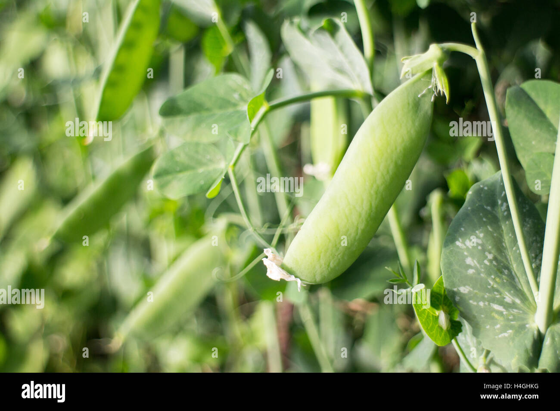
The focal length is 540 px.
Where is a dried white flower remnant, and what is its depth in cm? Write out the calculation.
Pixel: (276, 269)
Opposite edges: (264, 249), (300, 291)
Size in pixels = sqrt((300 - 264)**2 + (291 - 249)**2) = 55 px
Physical size ~ 1.6 cm
Distance = focal length * physical size / size in pixels = 540 * 1.6 / 55 = 15.7 cm
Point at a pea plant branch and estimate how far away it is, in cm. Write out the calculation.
Pixel: (499, 148)
Opposite edges: (472, 23), (537, 305)
Size in pixels = sqrt((537 - 472)**2 + (305 - 23)**2) = 289 px
Physical size ~ 7.9 cm
Distance = focal length * physical size / size in pixels = 540 * 7.9 / 289 = 14.8 cm
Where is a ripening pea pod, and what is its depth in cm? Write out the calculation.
Pixel: (363, 184)
Opposite edges: (304, 281), (430, 73)
Size in pixels = sqrt((430 - 304)**2 + (281 - 73)**2) = 243 px
Physical size ~ 6.9 cm
Distance = focal length * physical size / size in pixels = 540 * 6.9 / 243 = 15.3 cm
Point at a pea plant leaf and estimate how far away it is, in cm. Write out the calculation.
Pixel: (495, 273)
Opposite edges: (481, 182), (510, 370)
Size in pixels = sqrt((510 - 481)**2 + (370 - 182)**2) = 190 px
Physical size ~ 5.7 cm
Distance = focal length * physical size / size in pixels = 540 * 5.7 / 190 = 16.2 cm
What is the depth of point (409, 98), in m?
0.153
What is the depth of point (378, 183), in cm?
15.2
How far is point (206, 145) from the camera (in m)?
0.195
